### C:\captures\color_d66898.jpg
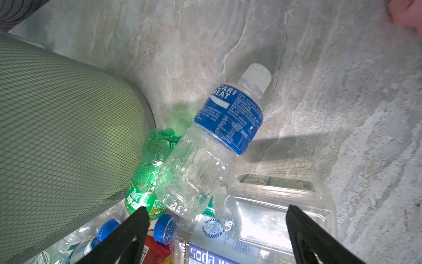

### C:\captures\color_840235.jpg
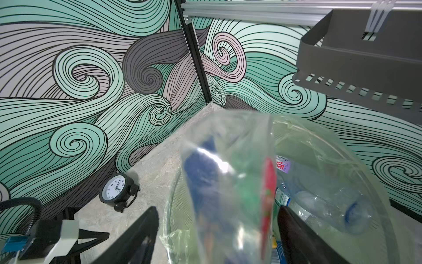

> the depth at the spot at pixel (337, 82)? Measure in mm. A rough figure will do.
197 mm
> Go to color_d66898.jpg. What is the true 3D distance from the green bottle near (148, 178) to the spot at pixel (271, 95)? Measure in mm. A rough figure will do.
179 mm
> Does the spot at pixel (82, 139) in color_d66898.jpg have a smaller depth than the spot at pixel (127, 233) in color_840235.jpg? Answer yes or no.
no
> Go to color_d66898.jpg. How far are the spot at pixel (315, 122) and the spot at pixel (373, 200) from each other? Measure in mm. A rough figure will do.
94 mm
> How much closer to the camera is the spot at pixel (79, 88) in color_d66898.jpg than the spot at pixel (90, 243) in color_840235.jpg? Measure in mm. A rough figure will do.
132 mm
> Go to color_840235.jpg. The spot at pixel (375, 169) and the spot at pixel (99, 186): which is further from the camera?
the spot at pixel (99, 186)
